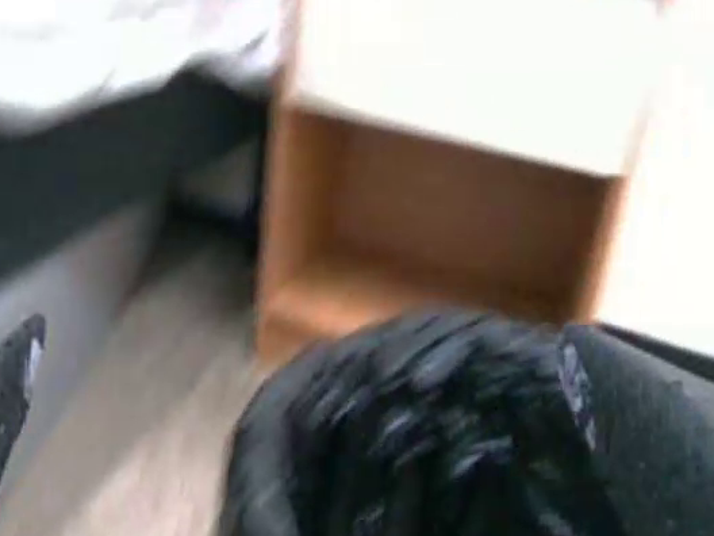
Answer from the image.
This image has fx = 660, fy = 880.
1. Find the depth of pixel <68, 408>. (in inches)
28.7 in
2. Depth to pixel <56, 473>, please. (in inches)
25.2 in
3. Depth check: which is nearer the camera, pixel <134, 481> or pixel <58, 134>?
Pixel <58, 134>
